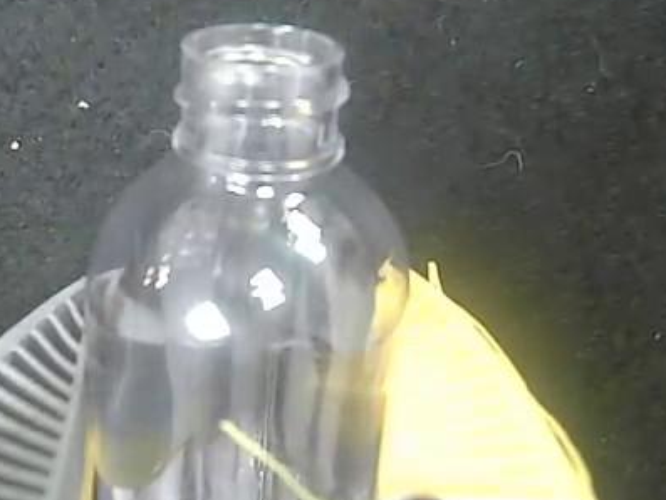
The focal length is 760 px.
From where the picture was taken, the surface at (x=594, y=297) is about 15.6 centimetres away.
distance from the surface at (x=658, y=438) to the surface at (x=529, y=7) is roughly 9.1 centimetres
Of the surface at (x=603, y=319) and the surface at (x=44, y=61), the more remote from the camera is the surface at (x=603, y=319).
